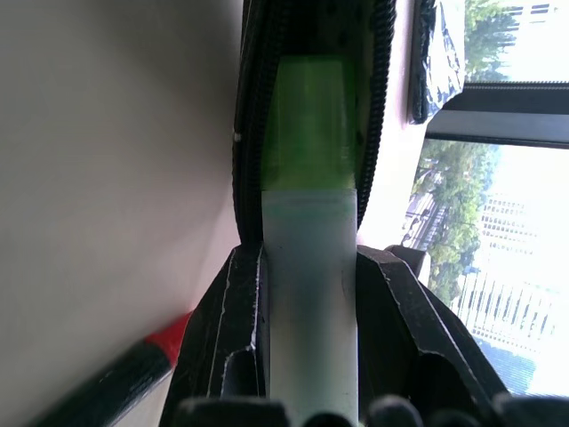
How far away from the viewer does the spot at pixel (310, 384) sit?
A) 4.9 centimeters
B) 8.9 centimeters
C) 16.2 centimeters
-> B
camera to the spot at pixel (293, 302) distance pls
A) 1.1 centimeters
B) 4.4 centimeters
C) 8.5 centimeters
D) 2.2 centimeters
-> C
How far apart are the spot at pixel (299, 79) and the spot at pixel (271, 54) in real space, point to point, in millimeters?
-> 9 millimeters
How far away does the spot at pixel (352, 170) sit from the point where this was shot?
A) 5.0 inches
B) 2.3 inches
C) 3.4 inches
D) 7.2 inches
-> C
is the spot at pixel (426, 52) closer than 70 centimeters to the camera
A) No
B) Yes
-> B
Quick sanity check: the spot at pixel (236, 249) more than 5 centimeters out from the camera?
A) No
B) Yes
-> B
